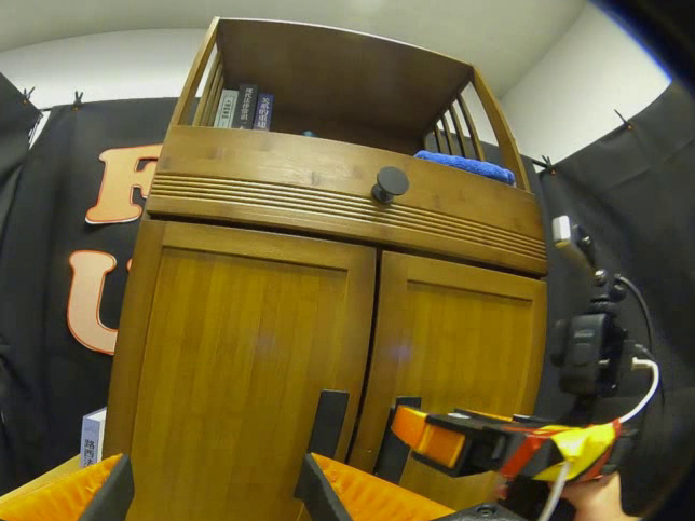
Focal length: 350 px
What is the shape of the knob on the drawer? Round
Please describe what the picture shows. The picture shows a wooden cabinet with two doors, a drawer and an open upper shelf holding books, with orange and black grippers in front of it and dark curtains behind it.
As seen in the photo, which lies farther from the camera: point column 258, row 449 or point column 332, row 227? point column 332, row 227
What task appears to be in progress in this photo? Grippers appear to be reaching for the handles of a wooden cabinet, possibly to open or close its doors.
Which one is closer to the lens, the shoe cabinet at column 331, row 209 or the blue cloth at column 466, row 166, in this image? shoe cabinet
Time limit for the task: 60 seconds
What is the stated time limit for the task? The stated time limit for the task is 60 seconds.
